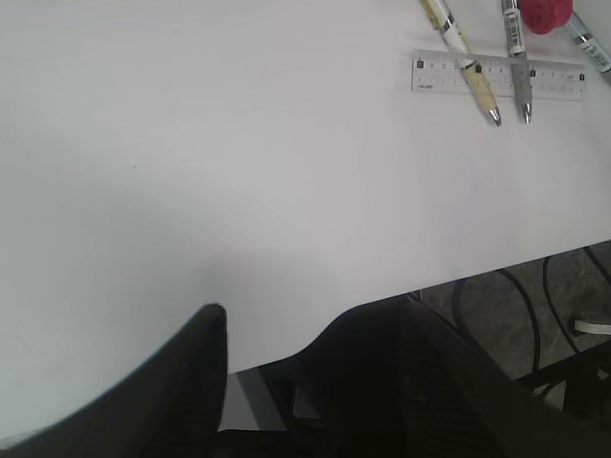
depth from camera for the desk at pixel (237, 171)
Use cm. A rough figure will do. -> 32
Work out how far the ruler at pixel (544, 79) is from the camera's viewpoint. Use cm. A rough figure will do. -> 39
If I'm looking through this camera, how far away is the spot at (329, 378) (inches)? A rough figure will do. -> 25
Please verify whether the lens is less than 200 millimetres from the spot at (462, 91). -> No
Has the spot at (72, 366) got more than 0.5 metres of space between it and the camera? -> No
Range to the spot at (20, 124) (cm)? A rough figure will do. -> 28
